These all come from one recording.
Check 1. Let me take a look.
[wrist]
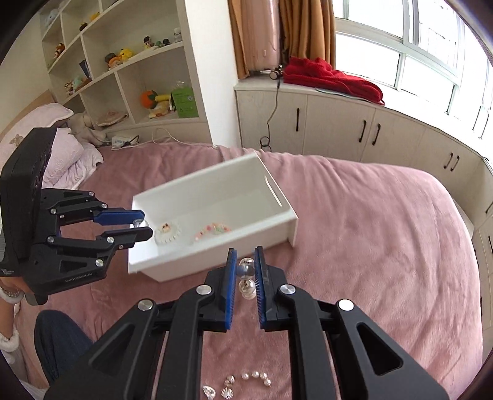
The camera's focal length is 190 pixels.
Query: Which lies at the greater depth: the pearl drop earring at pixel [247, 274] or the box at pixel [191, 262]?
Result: The box
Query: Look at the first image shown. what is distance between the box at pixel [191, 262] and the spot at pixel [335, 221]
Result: Approximately 29.4 centimeters
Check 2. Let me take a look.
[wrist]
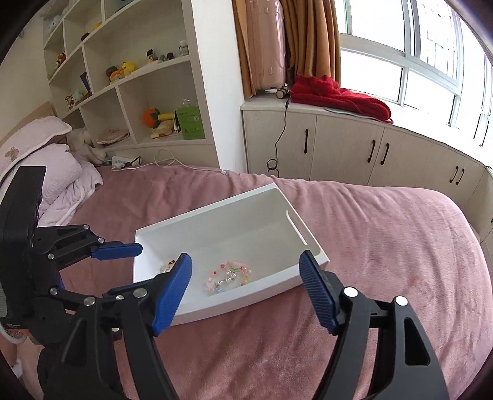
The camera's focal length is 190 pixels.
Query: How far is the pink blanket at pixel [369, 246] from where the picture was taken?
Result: Approximately 32.3 centimeters
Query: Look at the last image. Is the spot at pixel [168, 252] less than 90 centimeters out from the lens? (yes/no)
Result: Yes
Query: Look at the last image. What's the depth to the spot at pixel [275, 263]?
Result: Approximately 34.3 centimeters
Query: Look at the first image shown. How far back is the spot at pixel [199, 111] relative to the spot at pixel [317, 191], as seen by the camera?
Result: Approximately 17.4 centimeters
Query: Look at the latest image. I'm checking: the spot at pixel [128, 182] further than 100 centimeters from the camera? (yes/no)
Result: No
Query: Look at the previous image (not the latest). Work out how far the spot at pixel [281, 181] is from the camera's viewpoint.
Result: Approximately 45.7 centimeters
